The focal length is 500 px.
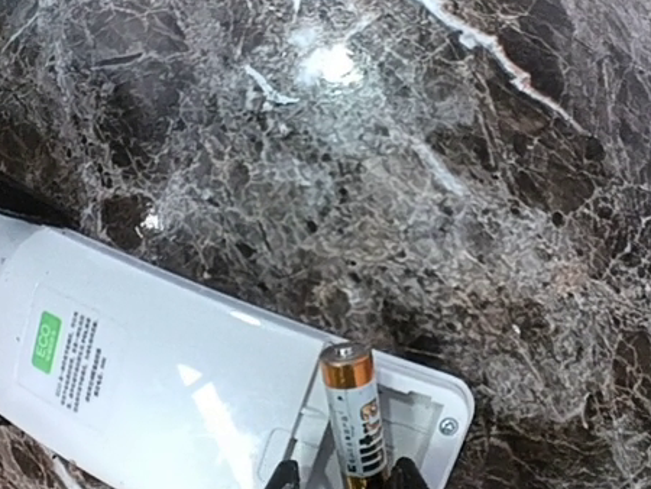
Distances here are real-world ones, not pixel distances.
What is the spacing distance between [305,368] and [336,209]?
39mm

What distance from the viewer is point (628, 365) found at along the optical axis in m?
0.103

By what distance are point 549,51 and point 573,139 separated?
0.025 meters

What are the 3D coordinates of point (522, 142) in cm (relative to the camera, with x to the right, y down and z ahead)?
(4.8, -2.5, 11.2)

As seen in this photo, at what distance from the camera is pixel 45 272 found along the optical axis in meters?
0.110

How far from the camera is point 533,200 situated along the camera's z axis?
0.111 meters

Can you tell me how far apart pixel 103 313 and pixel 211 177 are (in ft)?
0.143

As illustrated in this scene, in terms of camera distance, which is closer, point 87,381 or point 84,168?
point 87,381

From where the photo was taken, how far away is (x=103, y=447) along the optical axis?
104 mm

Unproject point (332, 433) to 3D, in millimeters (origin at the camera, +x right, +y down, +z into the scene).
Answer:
(1, 40, 100)

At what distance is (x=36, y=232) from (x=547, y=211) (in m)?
0.127

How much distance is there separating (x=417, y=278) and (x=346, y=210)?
2.3cm

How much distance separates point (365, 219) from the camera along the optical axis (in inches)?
4.61

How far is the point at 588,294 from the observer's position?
107 millimetres

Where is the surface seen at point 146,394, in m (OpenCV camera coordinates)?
(-0.040, 0.034, 0.104)

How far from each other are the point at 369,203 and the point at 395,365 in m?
0.039

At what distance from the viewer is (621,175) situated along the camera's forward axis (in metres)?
0.108

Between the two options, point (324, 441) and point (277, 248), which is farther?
point (277, 248)

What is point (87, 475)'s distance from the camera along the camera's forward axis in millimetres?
123

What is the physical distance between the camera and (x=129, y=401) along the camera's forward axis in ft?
0.342

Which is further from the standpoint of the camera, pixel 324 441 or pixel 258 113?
pixel 258 113
